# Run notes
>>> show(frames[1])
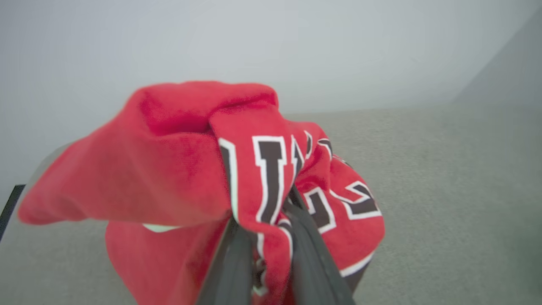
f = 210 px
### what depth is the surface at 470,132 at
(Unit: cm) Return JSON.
{"value_cm": 42.0}

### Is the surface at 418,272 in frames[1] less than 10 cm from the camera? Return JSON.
{"value": false}

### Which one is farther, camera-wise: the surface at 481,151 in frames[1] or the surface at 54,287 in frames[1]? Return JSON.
{"value": "surface at 481,151 in frames[1]"}

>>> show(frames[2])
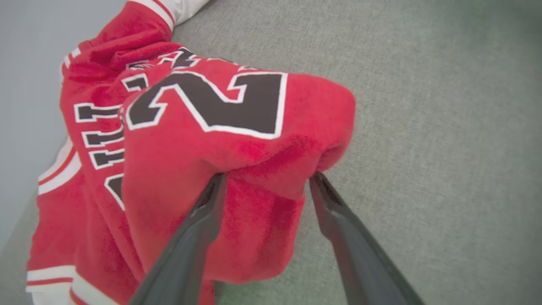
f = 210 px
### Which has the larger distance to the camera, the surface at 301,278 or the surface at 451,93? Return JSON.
{"value": "surface at 451,93"}

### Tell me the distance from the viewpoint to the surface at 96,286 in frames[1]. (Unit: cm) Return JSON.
{"value_cm": 20.1}

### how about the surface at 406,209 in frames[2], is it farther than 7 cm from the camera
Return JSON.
{"value": true}

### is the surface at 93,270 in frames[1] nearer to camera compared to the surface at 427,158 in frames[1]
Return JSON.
{"value": true}

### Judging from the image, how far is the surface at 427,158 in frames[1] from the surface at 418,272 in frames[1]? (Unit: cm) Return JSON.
{"value_cm": 20.0}

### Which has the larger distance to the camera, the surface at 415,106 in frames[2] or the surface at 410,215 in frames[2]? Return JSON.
{"value": "surface at 415,106 in frames[2]"}

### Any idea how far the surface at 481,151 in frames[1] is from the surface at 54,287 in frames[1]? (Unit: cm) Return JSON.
{"value_cm": 66.4}

